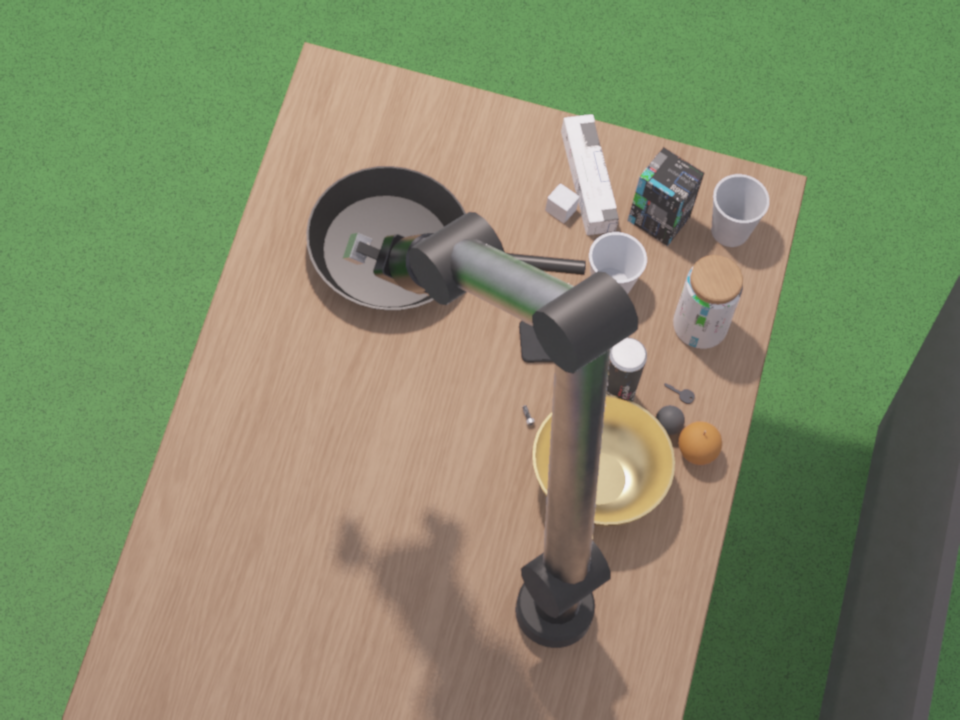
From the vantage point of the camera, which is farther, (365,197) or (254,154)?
(254,154)

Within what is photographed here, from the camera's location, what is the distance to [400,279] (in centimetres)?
304.5

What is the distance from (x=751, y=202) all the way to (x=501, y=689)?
2.749ft

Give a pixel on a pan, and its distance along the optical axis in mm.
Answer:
(380, 215), 3593 mm

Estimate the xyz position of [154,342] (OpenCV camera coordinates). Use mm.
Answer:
(-569, -31, 4276)

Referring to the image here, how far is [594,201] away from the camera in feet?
11.801

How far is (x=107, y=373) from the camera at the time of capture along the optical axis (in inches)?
166.93

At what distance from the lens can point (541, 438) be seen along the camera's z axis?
3396mm

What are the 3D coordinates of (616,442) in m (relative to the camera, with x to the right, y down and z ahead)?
(0.192, 0.116, 3.449)

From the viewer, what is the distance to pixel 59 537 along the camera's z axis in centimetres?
409.3

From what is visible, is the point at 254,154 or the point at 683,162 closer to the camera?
the point at 683,162

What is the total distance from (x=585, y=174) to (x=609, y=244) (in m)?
0.135

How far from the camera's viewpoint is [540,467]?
3.391 meters

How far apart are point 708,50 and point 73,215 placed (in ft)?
4.079

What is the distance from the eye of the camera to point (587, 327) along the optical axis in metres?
2.679

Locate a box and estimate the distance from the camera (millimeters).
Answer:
(665, 196), 3518 millimeters

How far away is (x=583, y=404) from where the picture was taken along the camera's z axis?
2808 mm

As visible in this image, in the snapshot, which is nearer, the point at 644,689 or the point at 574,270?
the point at 644,689

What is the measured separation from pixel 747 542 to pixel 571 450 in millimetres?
1369
